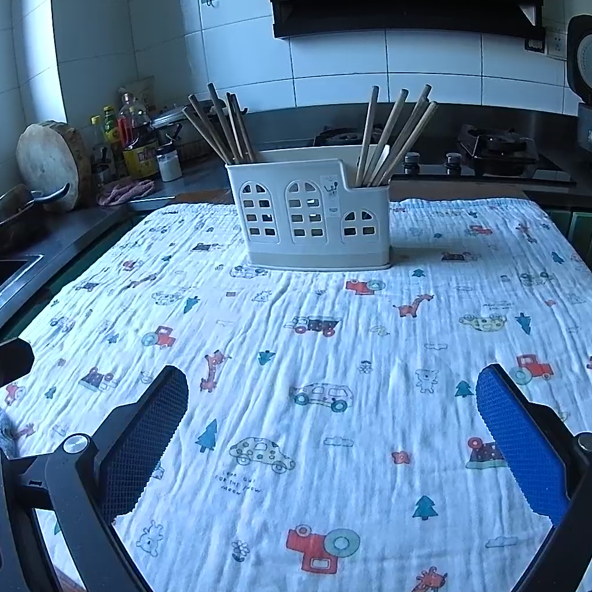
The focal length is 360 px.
Operator: Teleop here, how wide is the white utensil holder so I can set the jaws? (Unit: m)
Robot: 0.185
Operator: From this vantage point, how far off is the white utensil holder? (Unit: m)
Robot: 0.424
Operator: Distance of the white utensil holder at (302, 217) relative to the round chopping board at (50, 149)? (Unit: m)
Robot: 0.876
